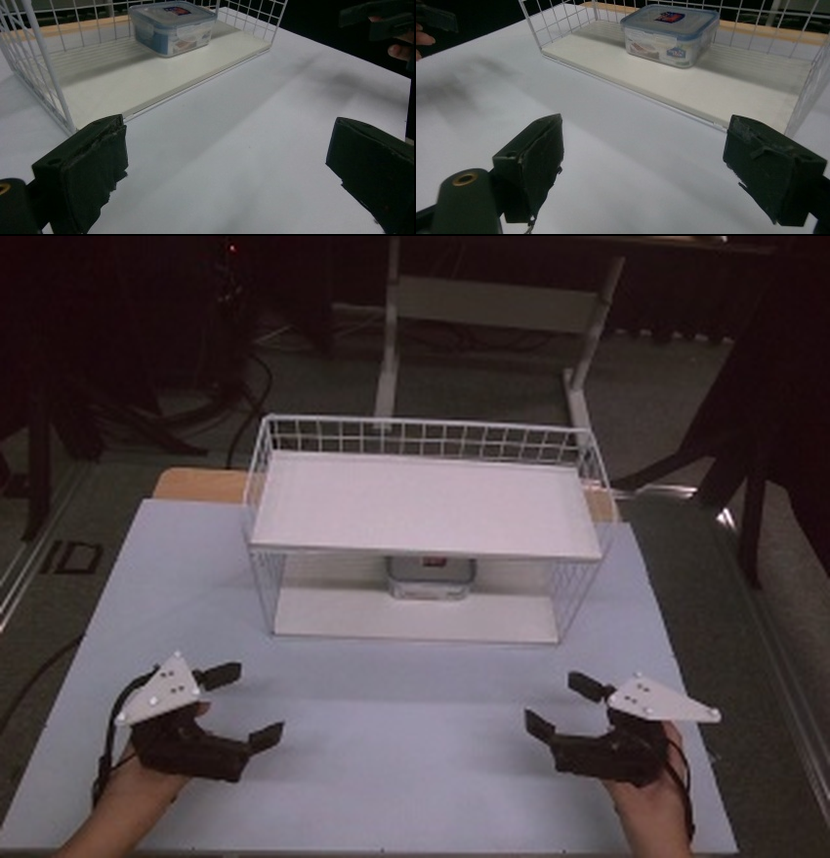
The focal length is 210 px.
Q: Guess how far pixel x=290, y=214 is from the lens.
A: Maybe 181 millimeters.
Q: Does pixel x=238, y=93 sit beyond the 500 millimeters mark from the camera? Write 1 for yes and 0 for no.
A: 0
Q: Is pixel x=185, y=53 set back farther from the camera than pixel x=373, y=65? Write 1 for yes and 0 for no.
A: 0
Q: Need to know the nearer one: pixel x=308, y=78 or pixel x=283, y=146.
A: The closer one is pixel x=283, y=146.
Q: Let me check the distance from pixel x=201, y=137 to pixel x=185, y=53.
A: Close to 169 millimeters.
